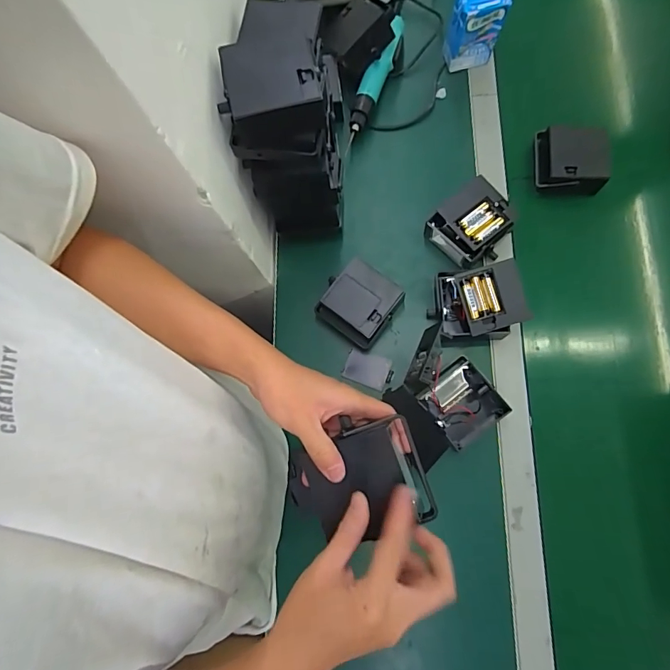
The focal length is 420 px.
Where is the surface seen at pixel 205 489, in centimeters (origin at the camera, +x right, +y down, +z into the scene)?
(-9.5, 11.5, 32.0)

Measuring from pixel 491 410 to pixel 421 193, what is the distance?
0.313 m

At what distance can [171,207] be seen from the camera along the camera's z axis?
1.390ft

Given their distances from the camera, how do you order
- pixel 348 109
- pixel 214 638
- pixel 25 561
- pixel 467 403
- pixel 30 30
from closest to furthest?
pixel 25 561 < pixel 30 30 < pixel 214 638 < pixel 467 403 < pixel 348 109

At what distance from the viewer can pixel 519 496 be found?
52.0 cm

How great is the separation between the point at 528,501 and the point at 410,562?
0.291 meters

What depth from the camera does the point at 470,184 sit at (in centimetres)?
57.4

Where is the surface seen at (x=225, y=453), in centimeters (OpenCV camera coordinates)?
(-8.9, 9.8, 35.7)

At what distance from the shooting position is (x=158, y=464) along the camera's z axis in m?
0.283

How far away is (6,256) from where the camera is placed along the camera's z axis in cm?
22.8

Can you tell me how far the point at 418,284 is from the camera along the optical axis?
60.5cm

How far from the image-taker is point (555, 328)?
3.047 feet

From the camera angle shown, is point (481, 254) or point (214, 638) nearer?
point (214, 638)

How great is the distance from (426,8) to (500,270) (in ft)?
1.624

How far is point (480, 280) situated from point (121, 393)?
1.408 ft

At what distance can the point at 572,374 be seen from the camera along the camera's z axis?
2.736ft

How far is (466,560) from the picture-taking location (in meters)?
0.520

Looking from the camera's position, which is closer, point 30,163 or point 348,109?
point 30,163

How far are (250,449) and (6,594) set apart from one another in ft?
0.685

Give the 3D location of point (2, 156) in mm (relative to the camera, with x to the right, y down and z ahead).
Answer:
(-190, -103, 258)

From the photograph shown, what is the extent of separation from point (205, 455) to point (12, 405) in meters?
0.144

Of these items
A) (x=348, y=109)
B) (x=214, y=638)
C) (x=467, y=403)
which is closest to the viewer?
(x=214, y=638)

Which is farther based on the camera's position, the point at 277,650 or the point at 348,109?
the point at 348,109
